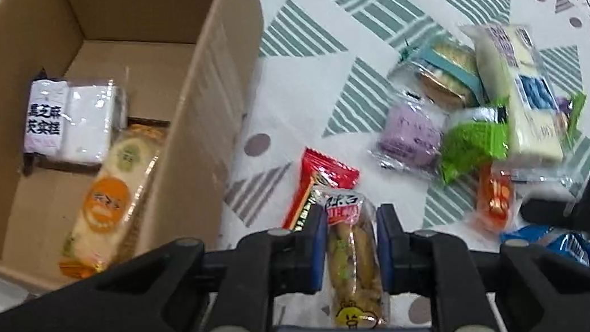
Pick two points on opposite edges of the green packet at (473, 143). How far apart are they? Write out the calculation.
Physical span: about 3.5 cm
Edges: (469, 109), (477, 168)
Apparent span = sqrt((477 - 469)^2 + (168 - 109)^2) = 60 px
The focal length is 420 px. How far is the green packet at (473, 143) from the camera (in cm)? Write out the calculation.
Depth = focal length * physical span / apparent span = 420 * 3.5 / 60 = 24.5 cm
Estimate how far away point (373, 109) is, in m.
0.289
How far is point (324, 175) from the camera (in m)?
0.237
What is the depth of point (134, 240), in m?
0.192
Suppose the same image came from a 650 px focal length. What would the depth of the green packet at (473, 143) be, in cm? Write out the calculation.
Depth = focal length * physical span / apparent span = 650 * 3.5 / 60 = 37.9 cm
